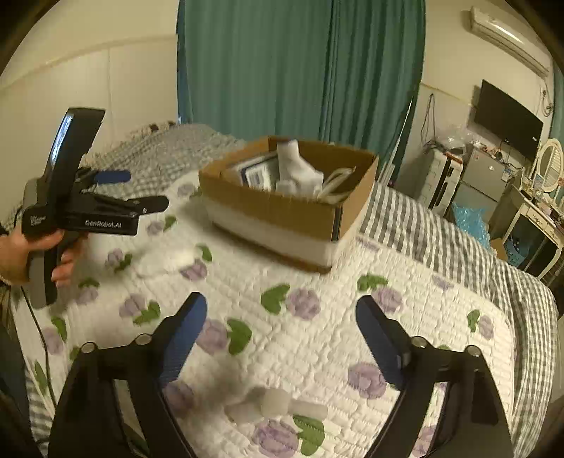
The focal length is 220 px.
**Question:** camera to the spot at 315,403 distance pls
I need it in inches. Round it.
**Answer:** Around 6 in.

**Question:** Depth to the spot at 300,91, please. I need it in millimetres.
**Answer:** Around 1529 mm.

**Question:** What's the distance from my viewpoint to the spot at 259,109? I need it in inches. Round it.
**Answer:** Around 52 in.

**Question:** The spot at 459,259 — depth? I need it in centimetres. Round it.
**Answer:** Around 31 cm.

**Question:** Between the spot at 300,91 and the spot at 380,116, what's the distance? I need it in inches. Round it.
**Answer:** Around 32 in.

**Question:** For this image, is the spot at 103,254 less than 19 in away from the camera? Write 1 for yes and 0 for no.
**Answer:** 1

